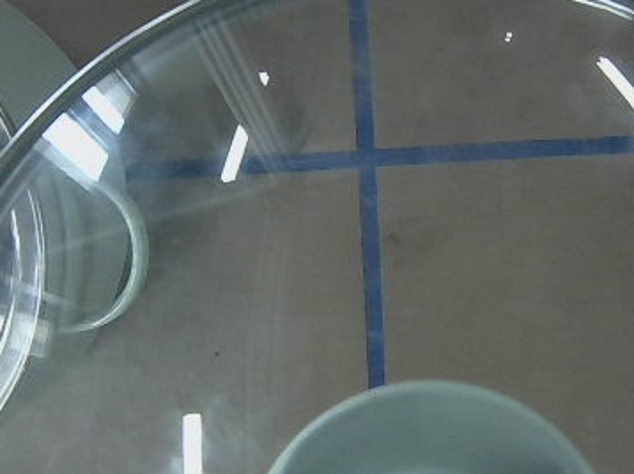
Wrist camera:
Operator: Between point [466, 227] and point [539, 446], which is nearer the lens? Format: JSON
Robot: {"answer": "point [539, 446]"}
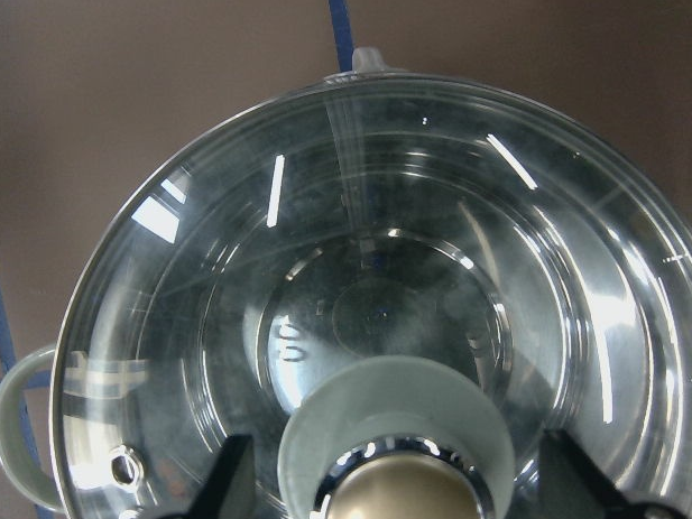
Operator: Between point [372, 121] and point [274, 409], which is nearer the lens? Format: JSON
Robot: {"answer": "point [372, 121]"}
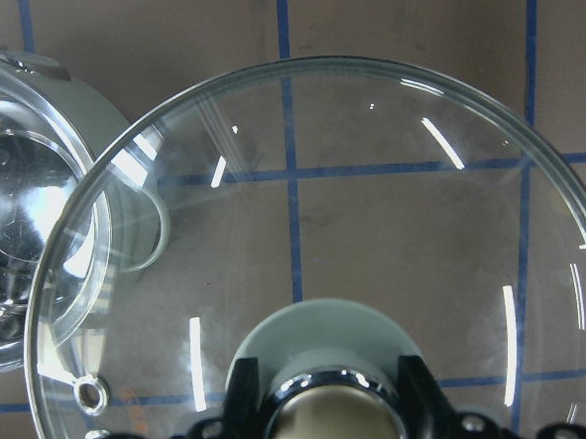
Operator: Between point [556, 155] and point [111, 381], which is nearer the lens? Format: JSON
Robot: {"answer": "point [556, 155]"}
